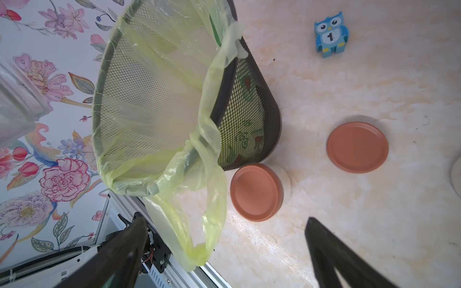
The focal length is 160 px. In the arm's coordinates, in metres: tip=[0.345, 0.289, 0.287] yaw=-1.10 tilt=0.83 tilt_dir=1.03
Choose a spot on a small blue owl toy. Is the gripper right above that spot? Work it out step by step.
Small blue owl toy: pixel (332, 33)
Where the gripper would land: (285, 197)
Gap right in the picture ≈ 0.094 m
Gap up in the picture ≈ 0.279 m
Picture right, in the arm's axes = (cos(yaw), sin(yaw)) = (cos(-1.10), sin(-1.10)) = (0.454, -0.891)
Picture up, in the arm's axes = (-sin(yaw), cos(yaw)) = (0.891, 0.454)
Move = gap right × picture right + gap up × picture up = 0.094 × (0.454, -0.891) + 0.279 × (0.891, 0.454) = (0.291, 0.043) m
New position = tip + move = (0.345, 0.289) + (0.291, 0.043) = (0.636, 0.332) m
Length of the move = √(0.291² + 0.043²) = 0.294 m
Lined up (within 0.02 m)? 0.294 ≥ 0.02, so no
